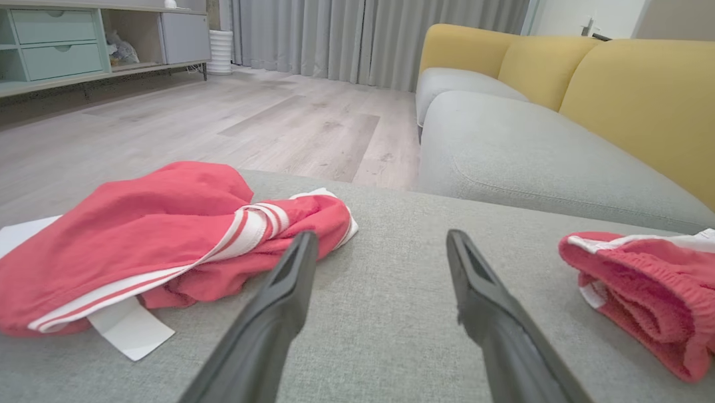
<question>Depth estimate for the cabinet seen at (54, 40), please.
Options: 627 cm | 394 cm | 248 cm | 156 cm</question>
<answer>156 cm</answer>
<question>Estimate the camera's range to the spot at pixel (145, 18).
Options: 340 cm | 220 cm</question>
<answer>220 cm</answer>
<question>need distance the cabinet seen at (54, 40) to the spot at pixel (644, 376)
Options: 228 cm | 544 cm | 352 cm</question>
<answer>228 cm</answer>
<question>What's the distance from my viewpoint to the spot at pixel (421, 276)?
Options: 12 cm | 25 cm</question>
<answer>25 cm</answer>
<question>how far behind the spot at pixel (680, 132), depth-wise, is the spot at pixel (503, 26)?
Options: 394 cm | 97 cm | 154 cm | 247 cm</question>
<answer>247 cm</answer>
<question>Who's closer to the camera, the spot at pixel (420, 243) or the spot at pixel (644, 376)?
Options: the spot at pixel (420, 243) | the spot at pixel (644, 376)</question>
<answer>the spot at pixel (644, 376)</answer>
